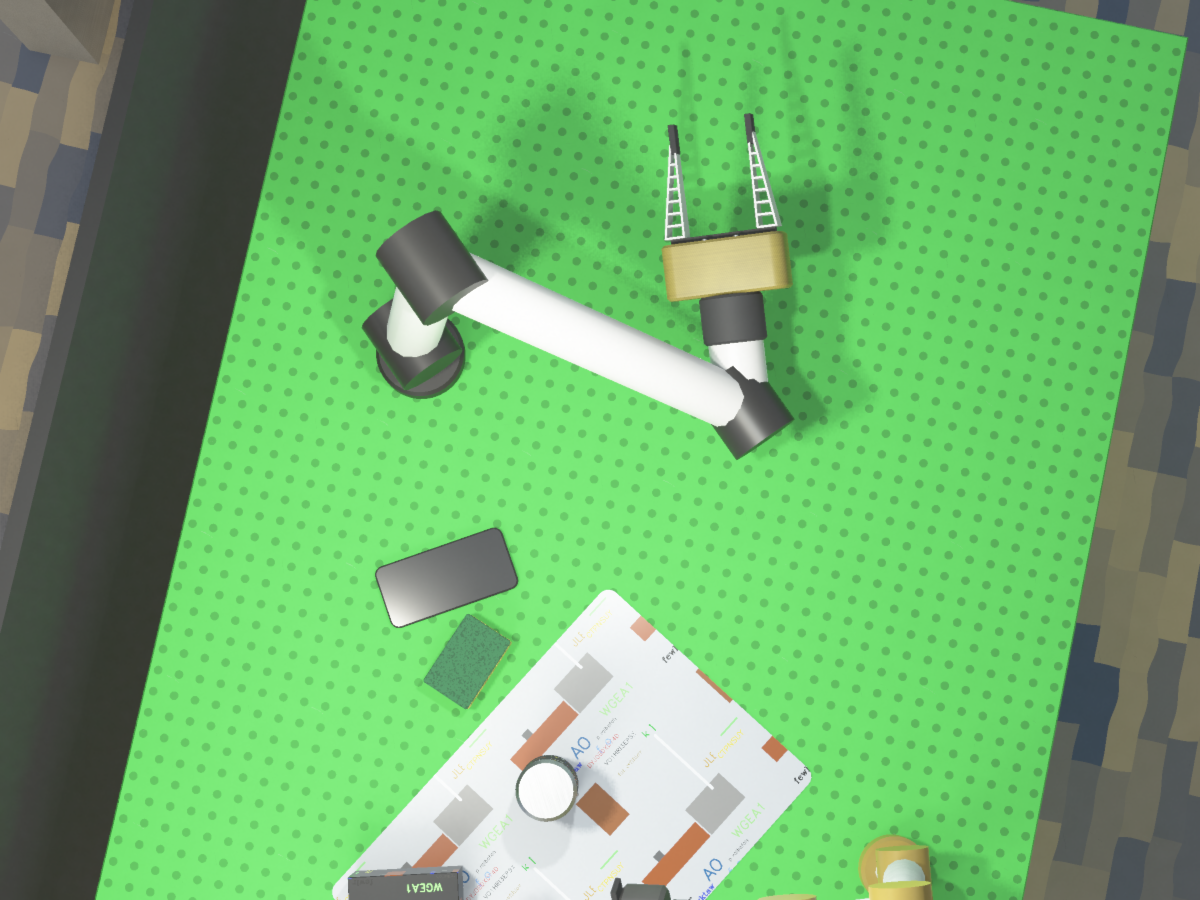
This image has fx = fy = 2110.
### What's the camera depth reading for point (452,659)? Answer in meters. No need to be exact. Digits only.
2.4

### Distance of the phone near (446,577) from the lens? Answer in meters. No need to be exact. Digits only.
2.4

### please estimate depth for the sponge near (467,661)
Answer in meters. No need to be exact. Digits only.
2.4

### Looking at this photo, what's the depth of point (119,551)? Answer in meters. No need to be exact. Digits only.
2.6

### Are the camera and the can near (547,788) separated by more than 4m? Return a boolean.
false

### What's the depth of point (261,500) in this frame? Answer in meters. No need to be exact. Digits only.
2.4

